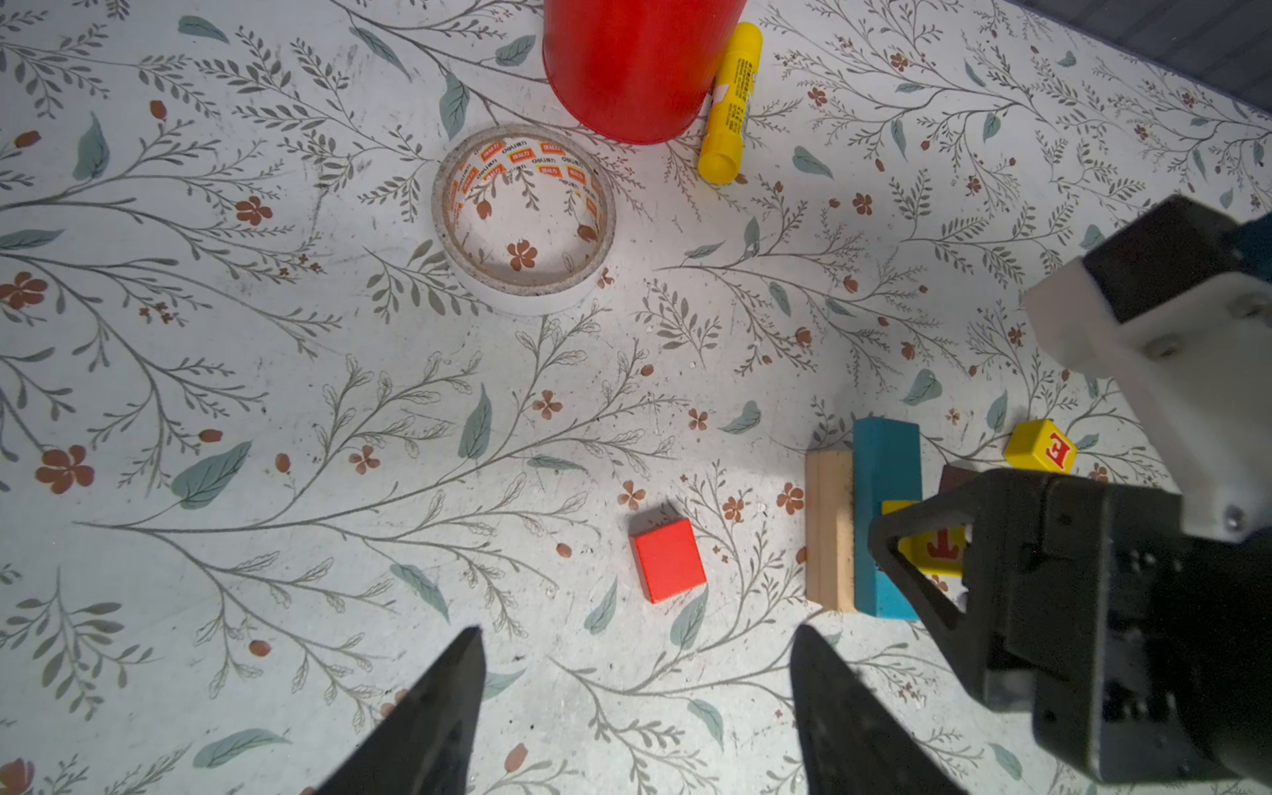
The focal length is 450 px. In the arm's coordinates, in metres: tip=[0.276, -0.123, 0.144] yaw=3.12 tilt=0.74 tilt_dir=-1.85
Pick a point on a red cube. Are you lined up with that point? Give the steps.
Red cube: at (668, 561)
Going straight down, the gripper lands at: (570, 579)
Offset right in the picture ≈ 0.046 m
Offset up in the picture ≈ 0.008 m
Picture right, in the arm's axes = (cos(yaw), sin(yaw)) = (cos(3.12), sin(3.12)) = (-1.000, 0.022)
Picture up, in the arm's axes = (-sin(yaw), cos(yaw)) = (-0.022, -1.000)
Move = offset right × picture right + offset up × picture up = 0.046 × (-1.000, 0.022) + 0.008 × (-0.022, -1.000) = (-0.046, -0.007) m
New position = tip + move = (0.276, -0.123) + (-0.046, -0.007) = (0.230, -0.130) m
Length of the move = √((-0.046)² + (-0.007)²) = 0.047 m
Lined up (within 0.02 m)? 0.047 ≥ 0.02, so no
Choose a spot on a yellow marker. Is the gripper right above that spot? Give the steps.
Yellow marker: at (735, 78)
Going straight down, the gripper lands at: (570, 579)
Offset right in the picture ≈ 0.090 m
Offset up in the picture ≈ 0.271 m
Picture right, in the arm's axes = (cos(yaw), sin(yaw)) = (cos(3.12), sin(3.12)) = (-1.000, 0.022)
Picture up, in the arm's axes = (-sin(yaw), cos(yaw)) = (-0.022, -1.000)
Move = offset right × picture right + offset up × picture up = 0.090 × (-1.000, 0.022) + 0.271 × (-0.022, -1.000) = (-0.096, -0.269) m
New position = tip + move = (0.276, -0.123) + (-0.096, -0.269) = (0.180, -0.392) m
Length of the move = √((-0.096)² + (-0.269)²) = 0.286 m
Lined up (within 0.02 m)? 0.286 ≥ 0.02, so no
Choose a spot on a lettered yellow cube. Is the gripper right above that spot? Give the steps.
Lettered yellow cube: at (1040, 448)
Going straight down, the gripper lands at: (570, 579)
Offset right in the picture ≈ 0.291 m
Offset up in the picture ≈ 0.064 m
Picture right, in the arm's axes = (cos(yaw), sin(yaw)) = (cos(3.12), sin(3.12)) = (-1.000, 0.022)
Picture up, in the arm's axes = (-sin(yaw), cos(yaw)) = (-0.022, -1.000)
Move = offset right × picture right + offset up × picture up = 0.291 × (-1.000, 0.022) + 0.064 × (-0.022, -1.000) = (-0.292, -0.058) m
New position = tip + move = (0.276, -0.123) + (-0.292, -0.058) = (-0.016, -0.181) m
Length of the move = √((-0.292)² + (-0.058)²) = 0.298 m
Lined up (within 0.02 m)? 0.298 ≥ 0.02, so no
